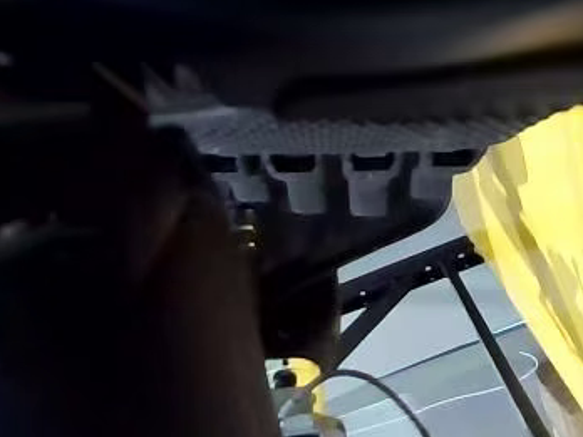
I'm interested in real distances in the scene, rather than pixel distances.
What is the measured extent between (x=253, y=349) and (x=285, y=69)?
41mm

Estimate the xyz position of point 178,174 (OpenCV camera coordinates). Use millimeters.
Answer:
(-14, -5, 63)

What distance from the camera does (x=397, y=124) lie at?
0.078 m

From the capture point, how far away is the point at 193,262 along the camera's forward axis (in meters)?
0.061

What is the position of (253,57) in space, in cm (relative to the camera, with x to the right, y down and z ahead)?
(-0.5, -2.0, 6.4)

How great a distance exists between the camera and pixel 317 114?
0.231 ft

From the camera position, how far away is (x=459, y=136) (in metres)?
0.082

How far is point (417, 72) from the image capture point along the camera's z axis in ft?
0.226

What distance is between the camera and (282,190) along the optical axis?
3.79 inches

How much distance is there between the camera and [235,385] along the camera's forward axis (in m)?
0.065

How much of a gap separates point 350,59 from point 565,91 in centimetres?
3.0

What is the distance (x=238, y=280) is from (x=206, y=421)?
0.068ft

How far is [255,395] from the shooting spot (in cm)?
7.3

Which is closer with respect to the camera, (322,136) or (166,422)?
(166,422)

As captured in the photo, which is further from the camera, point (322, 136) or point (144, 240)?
point (322, 136)

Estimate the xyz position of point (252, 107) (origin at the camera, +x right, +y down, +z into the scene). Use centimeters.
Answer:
(-0.5, -1.5, 6.9)

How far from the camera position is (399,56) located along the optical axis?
0.217 feet
